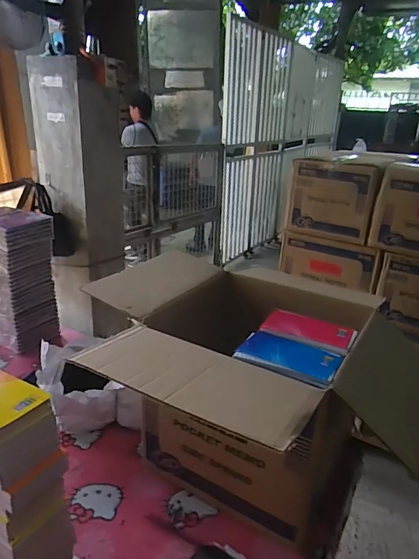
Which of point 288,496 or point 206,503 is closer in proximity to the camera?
point 288,496

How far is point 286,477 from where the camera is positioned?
585mm

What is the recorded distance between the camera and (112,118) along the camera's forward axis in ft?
6.586

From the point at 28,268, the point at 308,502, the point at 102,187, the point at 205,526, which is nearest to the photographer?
the point at 308,502

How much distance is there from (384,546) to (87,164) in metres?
2.044

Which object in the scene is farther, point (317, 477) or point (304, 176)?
point (304, 176)

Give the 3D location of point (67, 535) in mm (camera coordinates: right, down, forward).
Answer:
(-190, 342, 553)

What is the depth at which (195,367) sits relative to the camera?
20.36 inches

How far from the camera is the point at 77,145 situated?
6.427 feet

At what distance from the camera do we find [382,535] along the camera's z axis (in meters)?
1.585

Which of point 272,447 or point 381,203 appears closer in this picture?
point 272,447

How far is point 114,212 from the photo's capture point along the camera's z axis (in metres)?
2.251

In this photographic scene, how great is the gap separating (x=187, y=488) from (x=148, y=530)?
3.45 inches

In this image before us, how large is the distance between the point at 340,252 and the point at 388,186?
324 millimetres

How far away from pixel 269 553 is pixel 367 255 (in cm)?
133.5

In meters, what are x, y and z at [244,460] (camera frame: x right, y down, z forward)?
(0.053, 0.269, 0.615)

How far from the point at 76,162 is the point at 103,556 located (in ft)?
5.822

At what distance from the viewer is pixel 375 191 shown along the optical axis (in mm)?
1605

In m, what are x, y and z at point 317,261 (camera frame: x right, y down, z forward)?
(0.480, -0.079, 1.833)

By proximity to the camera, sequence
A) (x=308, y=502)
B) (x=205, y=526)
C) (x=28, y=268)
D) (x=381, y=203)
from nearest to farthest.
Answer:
(x=308, y=502), (x=205, y=526), (x=28, y=268), (x=381, y=203)

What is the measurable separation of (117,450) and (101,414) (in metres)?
0.074

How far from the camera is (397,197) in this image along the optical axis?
1.589m

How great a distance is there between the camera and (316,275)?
6.079ft
